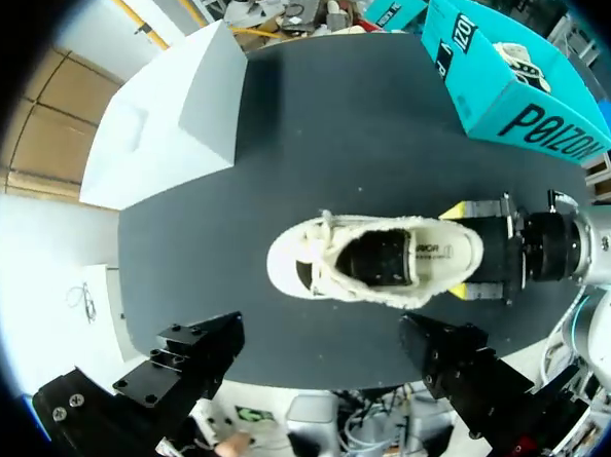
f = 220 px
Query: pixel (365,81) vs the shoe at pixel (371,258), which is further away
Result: Of the pair pixel (365,81) and the shoe at pixel (371,258), the one farther out is pixel (365,81).
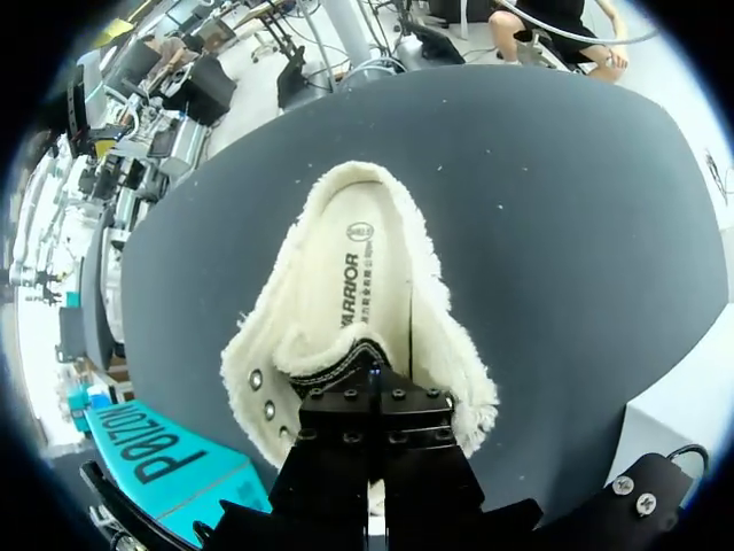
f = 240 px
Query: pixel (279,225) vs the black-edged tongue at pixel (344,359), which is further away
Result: Of the pair pixel (279,225) and the black-edged tongue at pixel (344,359), the one farther out is pixel (279,225).
